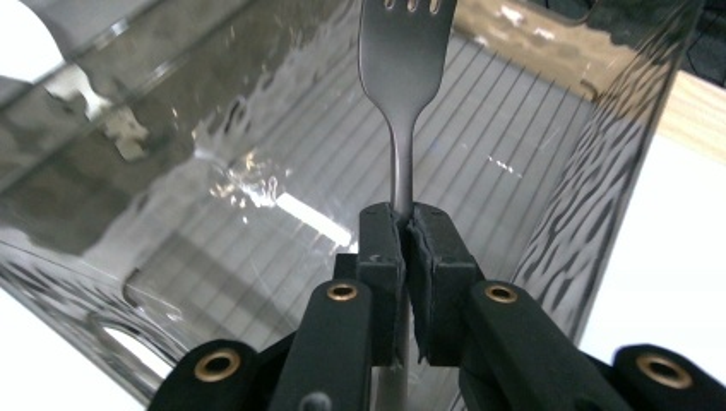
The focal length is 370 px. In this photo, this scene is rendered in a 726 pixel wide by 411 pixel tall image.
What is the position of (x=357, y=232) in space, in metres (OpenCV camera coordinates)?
(-0.003, 0.013, 0.185)

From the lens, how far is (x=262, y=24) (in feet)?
0.552

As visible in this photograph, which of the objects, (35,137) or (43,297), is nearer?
(43,297)

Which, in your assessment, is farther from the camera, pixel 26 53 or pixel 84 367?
pixel 26 53

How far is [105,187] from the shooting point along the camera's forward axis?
0.164 m

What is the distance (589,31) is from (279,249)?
0.707 ft

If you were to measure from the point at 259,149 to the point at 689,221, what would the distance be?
9.13 inches

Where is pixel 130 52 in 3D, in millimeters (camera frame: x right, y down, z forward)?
(-86, -57, 137)

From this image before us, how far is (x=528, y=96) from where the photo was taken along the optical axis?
0.230 metres

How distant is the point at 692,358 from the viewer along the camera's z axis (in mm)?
167

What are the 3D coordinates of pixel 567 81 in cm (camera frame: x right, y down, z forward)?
(13.0, -7.9, 23.4)

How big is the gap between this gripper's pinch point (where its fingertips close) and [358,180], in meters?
0.088

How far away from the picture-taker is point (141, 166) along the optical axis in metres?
0.175

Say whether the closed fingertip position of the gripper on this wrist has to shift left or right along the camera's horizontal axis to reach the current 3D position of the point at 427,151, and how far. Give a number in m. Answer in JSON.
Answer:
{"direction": "right", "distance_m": 0.027}

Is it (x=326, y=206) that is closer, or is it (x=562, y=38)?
(x=326, y=206)

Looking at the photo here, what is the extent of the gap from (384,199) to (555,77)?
142 millimetres

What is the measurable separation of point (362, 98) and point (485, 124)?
0.244 ft

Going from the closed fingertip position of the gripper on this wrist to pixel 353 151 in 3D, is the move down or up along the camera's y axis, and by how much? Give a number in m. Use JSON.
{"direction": "up", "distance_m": 0.036}

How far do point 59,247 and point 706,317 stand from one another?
29.8 centimetres

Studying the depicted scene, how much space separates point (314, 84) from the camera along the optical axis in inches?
8.68

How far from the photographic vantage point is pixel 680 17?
180 millimetres

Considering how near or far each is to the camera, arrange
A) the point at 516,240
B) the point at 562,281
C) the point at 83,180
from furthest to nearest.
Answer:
1. the point at 516,240
2. the point at 83,180
3. the point at 562,281

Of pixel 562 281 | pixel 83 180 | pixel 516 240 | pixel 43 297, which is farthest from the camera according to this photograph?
pixel 516 240

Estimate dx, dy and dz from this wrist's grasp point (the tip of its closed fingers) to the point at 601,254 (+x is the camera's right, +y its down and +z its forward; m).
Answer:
(0.061, 0.008, -0.005)

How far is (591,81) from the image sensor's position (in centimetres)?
23.0

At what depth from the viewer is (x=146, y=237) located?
0.585 feet
